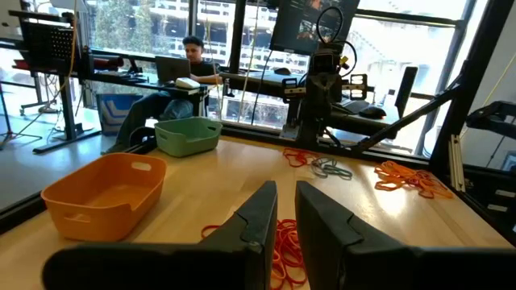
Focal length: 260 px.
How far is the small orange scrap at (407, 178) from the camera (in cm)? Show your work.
Actual span ≈ 16.1 cm
Edges: (377, 173), (444, 185)
Apparent span = √((444 − 377)² + (185 − 173)²) = 68 px
Depth = focal length × actual span ÷ apparent span = 260 × 16.1 ÷ 68 = 61.6 cm
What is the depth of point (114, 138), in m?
2.76
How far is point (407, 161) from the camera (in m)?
0.70
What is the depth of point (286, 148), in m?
0.73
